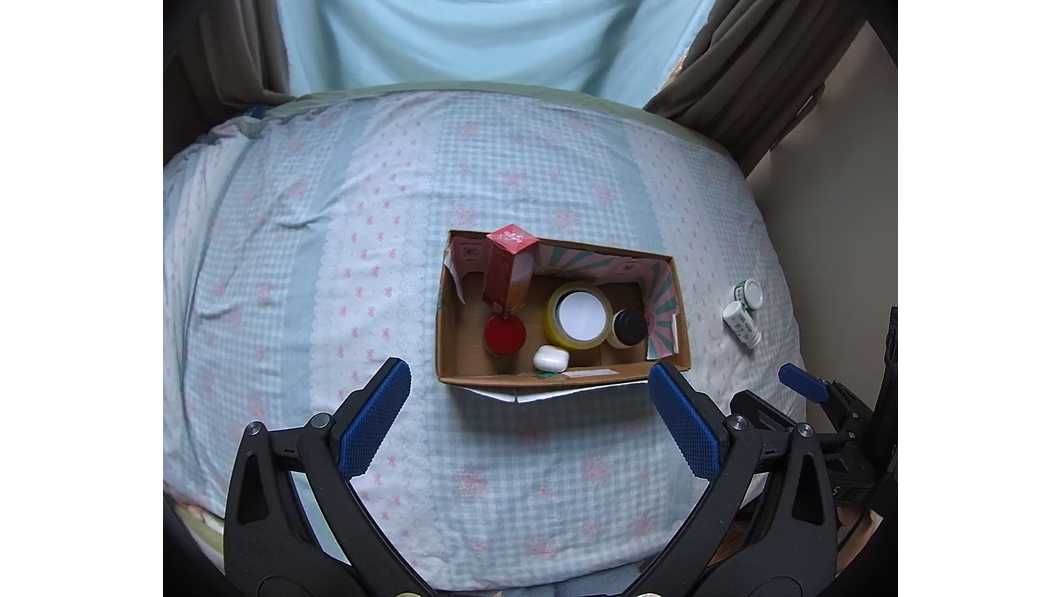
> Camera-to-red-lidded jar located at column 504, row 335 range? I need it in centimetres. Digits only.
34.5
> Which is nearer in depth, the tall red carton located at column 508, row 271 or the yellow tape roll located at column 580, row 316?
tall red carton
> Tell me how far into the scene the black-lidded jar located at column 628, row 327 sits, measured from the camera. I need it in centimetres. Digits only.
37.6
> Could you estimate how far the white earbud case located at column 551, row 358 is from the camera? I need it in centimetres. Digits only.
34.0
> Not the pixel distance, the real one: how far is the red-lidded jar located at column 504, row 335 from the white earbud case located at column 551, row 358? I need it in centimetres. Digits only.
6.5
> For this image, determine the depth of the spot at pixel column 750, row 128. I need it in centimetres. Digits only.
67.7
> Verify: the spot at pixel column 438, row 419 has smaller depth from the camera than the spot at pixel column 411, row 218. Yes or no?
yes
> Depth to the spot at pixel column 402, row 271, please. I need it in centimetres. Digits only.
38.4
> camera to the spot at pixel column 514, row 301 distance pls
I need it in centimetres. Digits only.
34.1
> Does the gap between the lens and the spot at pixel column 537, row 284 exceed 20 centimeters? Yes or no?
yes
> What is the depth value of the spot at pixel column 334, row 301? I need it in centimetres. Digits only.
34.4
